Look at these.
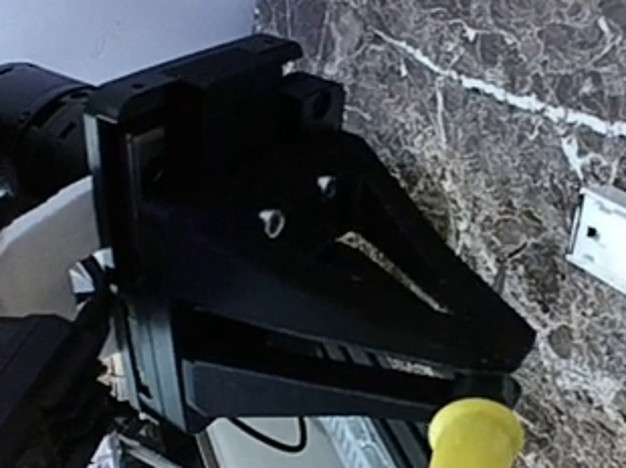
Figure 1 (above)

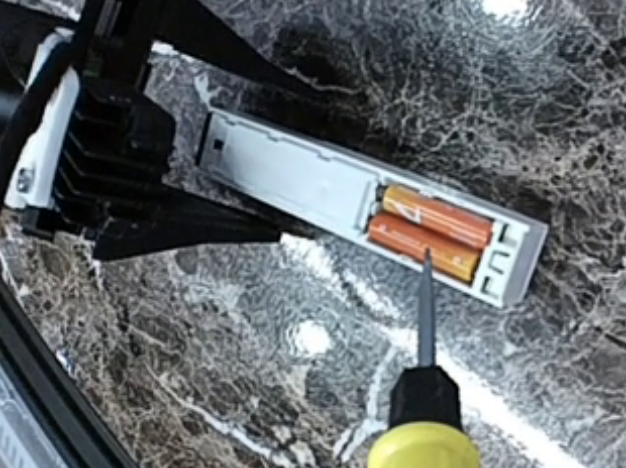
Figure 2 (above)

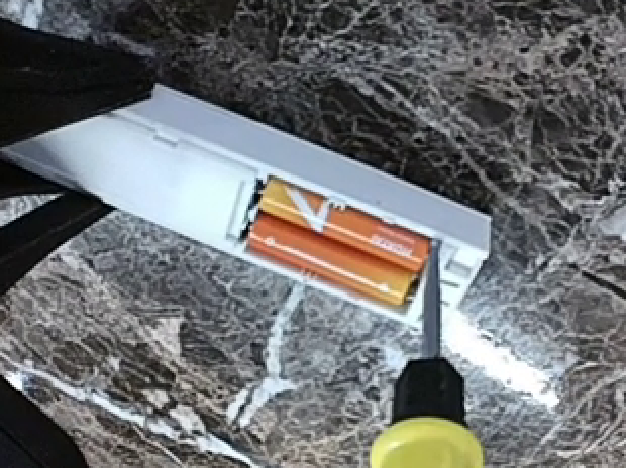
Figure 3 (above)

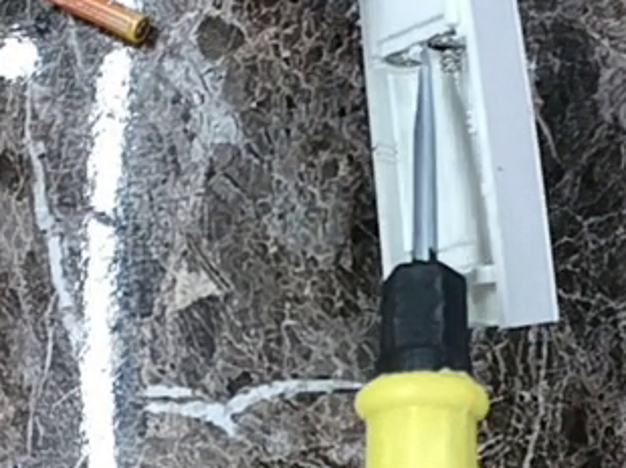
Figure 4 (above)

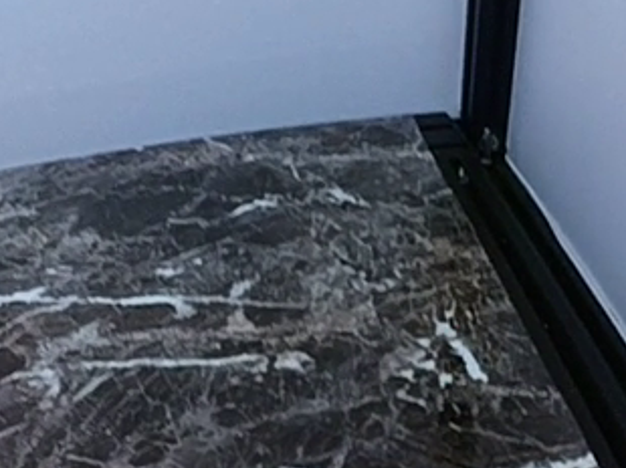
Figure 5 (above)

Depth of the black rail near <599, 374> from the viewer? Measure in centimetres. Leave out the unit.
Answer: 29.6
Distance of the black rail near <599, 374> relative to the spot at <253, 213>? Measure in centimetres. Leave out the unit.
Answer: 20.3
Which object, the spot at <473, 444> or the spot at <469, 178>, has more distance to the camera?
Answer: spot at <469, 178>
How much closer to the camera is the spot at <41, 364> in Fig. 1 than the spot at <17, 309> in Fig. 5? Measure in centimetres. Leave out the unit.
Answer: 20.9
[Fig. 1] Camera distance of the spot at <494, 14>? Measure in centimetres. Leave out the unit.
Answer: 31.6
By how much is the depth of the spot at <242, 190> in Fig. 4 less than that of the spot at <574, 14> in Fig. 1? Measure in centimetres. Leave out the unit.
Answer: 4.3
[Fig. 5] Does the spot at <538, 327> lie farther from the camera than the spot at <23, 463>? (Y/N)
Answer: Y
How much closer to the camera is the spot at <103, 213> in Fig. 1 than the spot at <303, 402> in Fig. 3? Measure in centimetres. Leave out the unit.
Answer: 6.5
